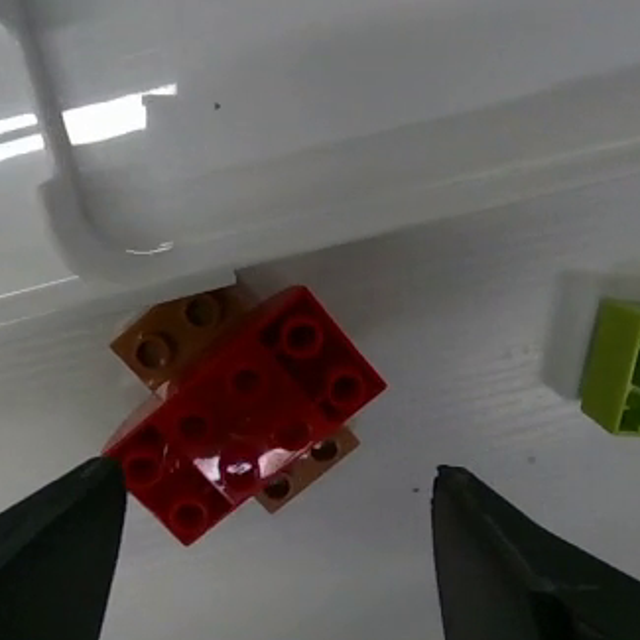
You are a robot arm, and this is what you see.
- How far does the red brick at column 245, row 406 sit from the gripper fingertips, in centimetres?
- The fingertips are 3.2 centimetres from the red brick at column 245, row 406.
